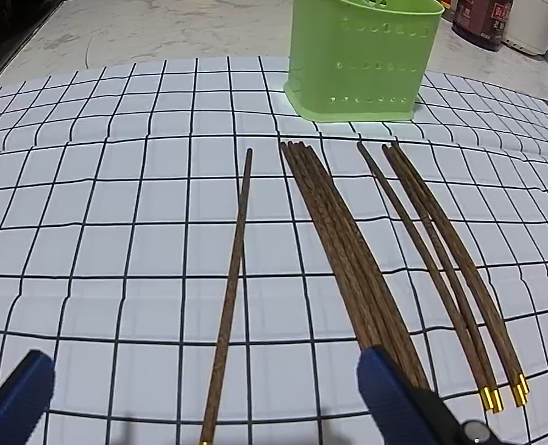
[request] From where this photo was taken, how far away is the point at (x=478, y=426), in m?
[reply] 0.071 m
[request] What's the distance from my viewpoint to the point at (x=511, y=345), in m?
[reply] 0.229 m
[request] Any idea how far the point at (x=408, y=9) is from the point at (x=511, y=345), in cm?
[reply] 34.0 cm
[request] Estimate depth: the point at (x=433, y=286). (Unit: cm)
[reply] 25.5 cm
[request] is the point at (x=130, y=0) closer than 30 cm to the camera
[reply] nope
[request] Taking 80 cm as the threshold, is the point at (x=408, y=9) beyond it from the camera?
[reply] nope
